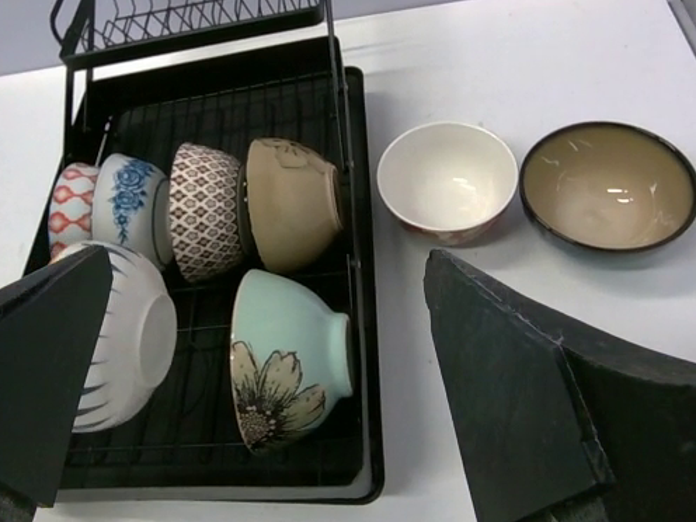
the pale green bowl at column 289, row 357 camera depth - 33 cm.
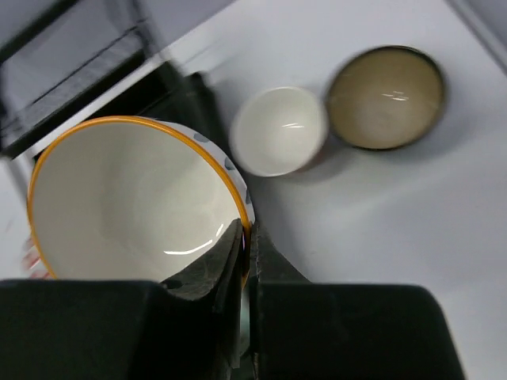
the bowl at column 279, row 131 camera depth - 41 cm.
